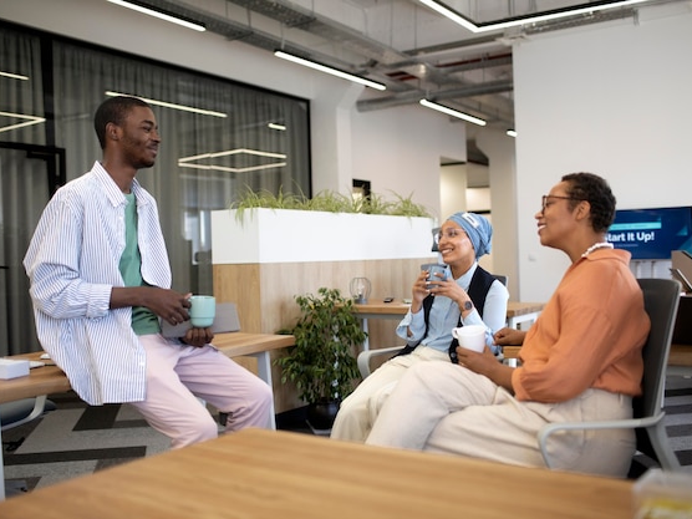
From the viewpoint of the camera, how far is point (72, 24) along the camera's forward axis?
22.0 feet

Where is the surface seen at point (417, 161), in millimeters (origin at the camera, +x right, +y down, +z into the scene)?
(1188, -1633, 12108)

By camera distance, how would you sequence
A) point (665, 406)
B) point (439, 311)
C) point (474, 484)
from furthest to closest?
point (665, 406) > point (439, 311) > point (474, 484)

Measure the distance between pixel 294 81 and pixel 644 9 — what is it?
424 centimetres

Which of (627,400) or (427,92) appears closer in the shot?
(627,400)

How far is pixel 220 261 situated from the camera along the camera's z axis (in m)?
4.66

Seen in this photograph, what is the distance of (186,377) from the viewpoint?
2427 millimetres

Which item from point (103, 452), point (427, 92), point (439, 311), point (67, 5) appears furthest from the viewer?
point (427, 92)

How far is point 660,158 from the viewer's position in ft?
24.8

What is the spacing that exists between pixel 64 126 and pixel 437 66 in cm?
551

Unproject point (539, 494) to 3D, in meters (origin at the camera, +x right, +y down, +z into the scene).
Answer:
(0.26, 0.31, 0.97)

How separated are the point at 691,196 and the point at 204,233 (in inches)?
201

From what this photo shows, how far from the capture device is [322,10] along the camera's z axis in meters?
8.06

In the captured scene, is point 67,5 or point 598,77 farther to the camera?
point 598,77

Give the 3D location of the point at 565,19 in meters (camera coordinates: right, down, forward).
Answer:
(2.26, -2.47, 7.52)

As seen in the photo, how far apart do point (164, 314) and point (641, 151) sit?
6668 mm

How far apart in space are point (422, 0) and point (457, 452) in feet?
15.5

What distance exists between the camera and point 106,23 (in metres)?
7.00

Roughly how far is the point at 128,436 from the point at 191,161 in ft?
13.6

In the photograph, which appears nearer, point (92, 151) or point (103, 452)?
point (103, 452)

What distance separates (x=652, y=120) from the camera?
25.0ft

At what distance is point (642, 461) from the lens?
212 centimetres

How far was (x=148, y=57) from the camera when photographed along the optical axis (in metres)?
7.51
